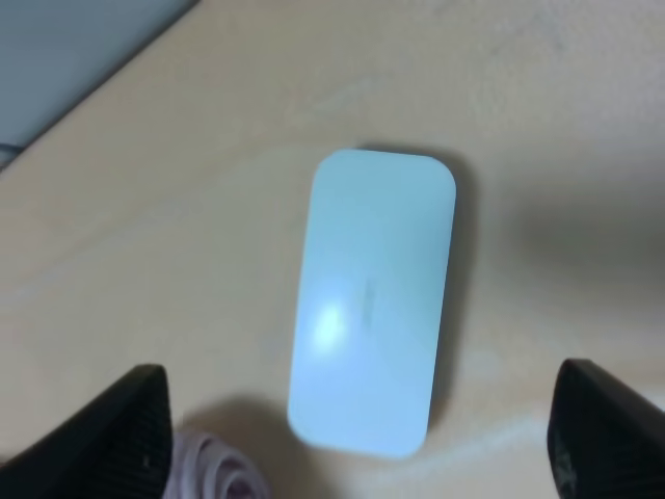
Query: Estimate the true distance between the spot at <235, 136> and the spot at pixel <374, 301>. Measure in centimeters. Answer in a sentence.
Result: As the crow flies, the spot at <235, 136> to the spot at pixel <374, 301> is 10.3cm.
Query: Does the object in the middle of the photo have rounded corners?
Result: Yes, its corners are rounded.
Query: is the camera less than 12cm away from the spot at <235, 136>
Write 1 for yes and 0 for no.
Result: 0
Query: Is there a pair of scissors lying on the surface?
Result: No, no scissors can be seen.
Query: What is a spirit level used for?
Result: It is used to check whether a surface is level or upright.
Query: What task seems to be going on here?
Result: The gripper may be getting ready to pick up the pale blue object between its fingers, though it isn't touching it yet.
Query: I want to know how far the spot at pixel <374, 301> is from the camera. Measure in centimeters. Answer in a sentence.
Result: The distance between the lens and the spot at pixel <374, 301> is 25.8cm.
